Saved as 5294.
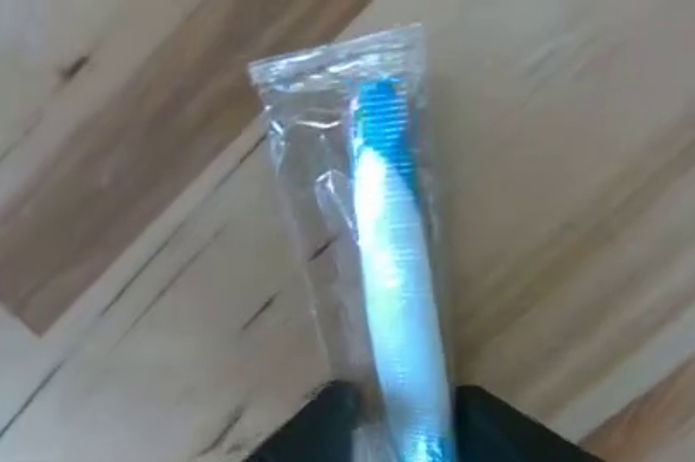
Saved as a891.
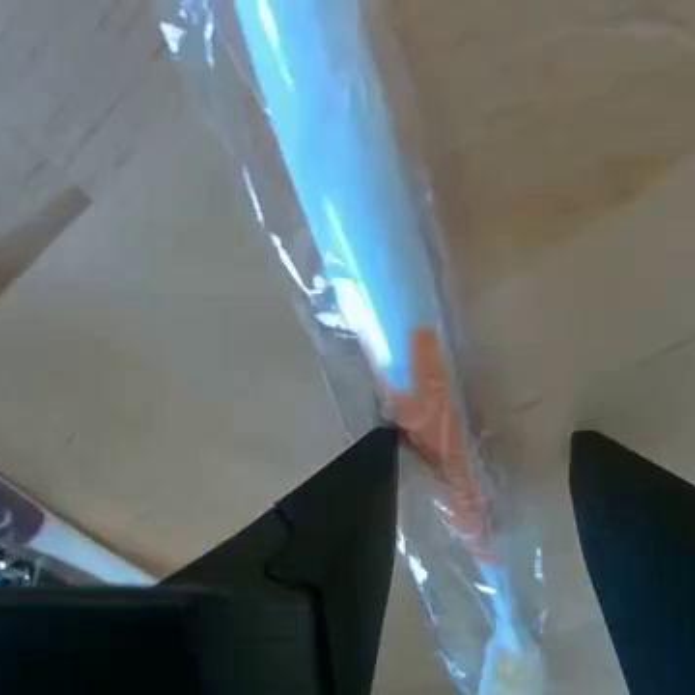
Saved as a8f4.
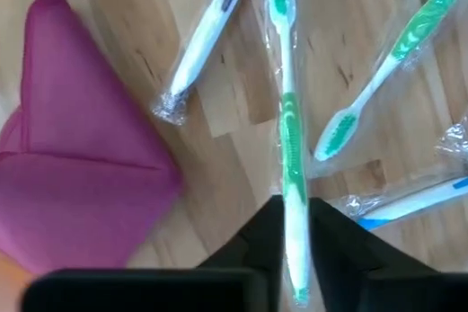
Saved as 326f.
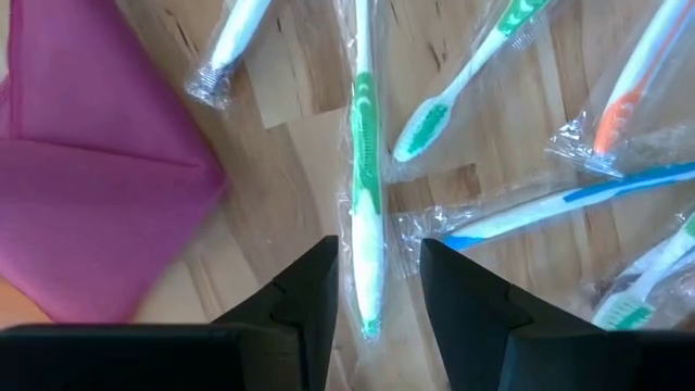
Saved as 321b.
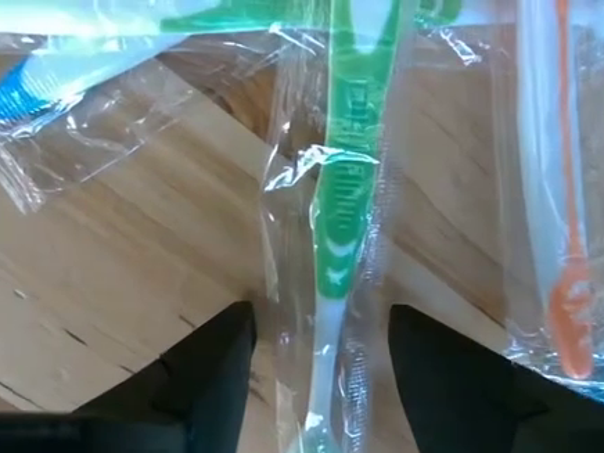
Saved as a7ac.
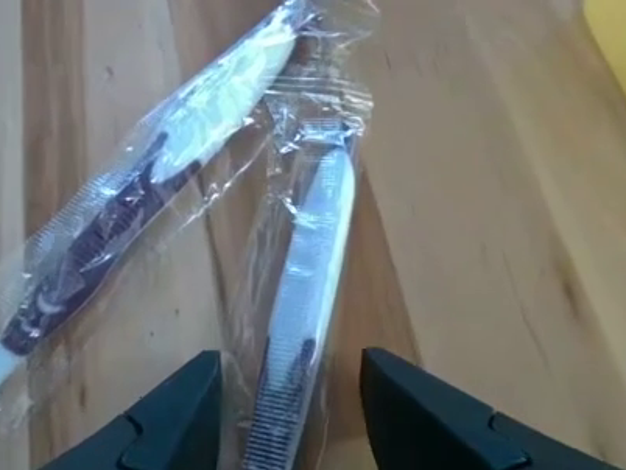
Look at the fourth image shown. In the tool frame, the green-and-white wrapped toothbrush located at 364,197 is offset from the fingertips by 4 mm left, 2 mm up and 51 mm forward.
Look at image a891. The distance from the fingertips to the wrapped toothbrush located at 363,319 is 34 mm.
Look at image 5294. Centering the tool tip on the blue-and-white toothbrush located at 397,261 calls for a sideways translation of 2 mm left.
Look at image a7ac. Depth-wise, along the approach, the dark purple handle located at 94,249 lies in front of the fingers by 18 mm.
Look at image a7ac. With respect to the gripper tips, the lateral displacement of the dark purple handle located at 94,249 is 48 mm left.
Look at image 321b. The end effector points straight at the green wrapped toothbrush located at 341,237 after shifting 3 mm right and 26 mm up.
